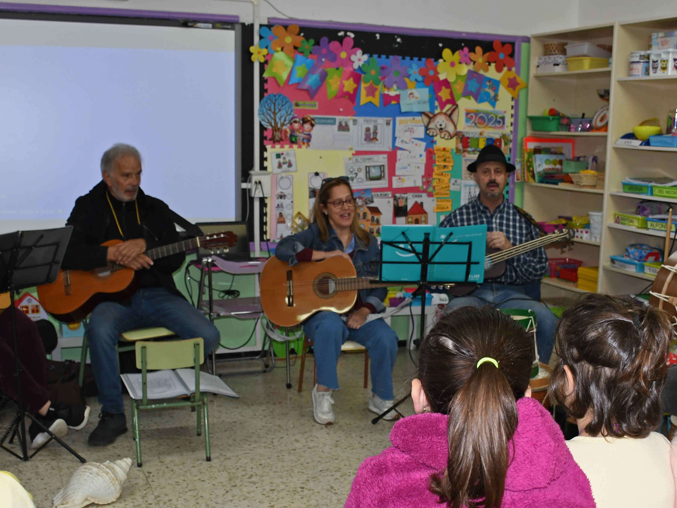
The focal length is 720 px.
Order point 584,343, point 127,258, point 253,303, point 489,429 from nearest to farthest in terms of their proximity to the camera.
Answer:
1. point 489,429
2. point 584,343
3. point 127,258
4. point 253,303

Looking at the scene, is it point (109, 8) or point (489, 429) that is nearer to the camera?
point (489, 429)

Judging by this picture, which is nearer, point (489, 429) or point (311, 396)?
point (489, 429)

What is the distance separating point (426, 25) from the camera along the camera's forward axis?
15.4ft

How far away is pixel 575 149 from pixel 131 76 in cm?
304

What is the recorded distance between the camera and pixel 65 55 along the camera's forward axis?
387 centimetres

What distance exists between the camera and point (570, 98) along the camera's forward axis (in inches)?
201

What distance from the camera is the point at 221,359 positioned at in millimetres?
4514

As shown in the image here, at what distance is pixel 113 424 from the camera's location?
3.29 metres

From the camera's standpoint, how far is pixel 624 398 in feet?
4.74

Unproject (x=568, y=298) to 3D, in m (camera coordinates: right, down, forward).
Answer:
(1.55, 0.30, 4.90)

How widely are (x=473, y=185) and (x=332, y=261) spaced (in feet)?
5.37

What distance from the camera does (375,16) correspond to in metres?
4.54

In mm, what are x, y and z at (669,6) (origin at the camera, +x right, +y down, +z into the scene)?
(2016, -1506, 4448)

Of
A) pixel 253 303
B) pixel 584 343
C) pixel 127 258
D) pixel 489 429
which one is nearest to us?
pixel 489 429

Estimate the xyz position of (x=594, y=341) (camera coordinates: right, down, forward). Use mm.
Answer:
(521, 178, 1486)

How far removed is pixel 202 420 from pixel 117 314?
0.66 meters

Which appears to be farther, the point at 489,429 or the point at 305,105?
the point at 305,105

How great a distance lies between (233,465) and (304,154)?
2054mm

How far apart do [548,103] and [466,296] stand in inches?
75.0

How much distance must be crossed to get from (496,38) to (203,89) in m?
2.01

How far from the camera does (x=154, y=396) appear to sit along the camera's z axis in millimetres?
2994

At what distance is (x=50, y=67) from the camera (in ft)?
12.6
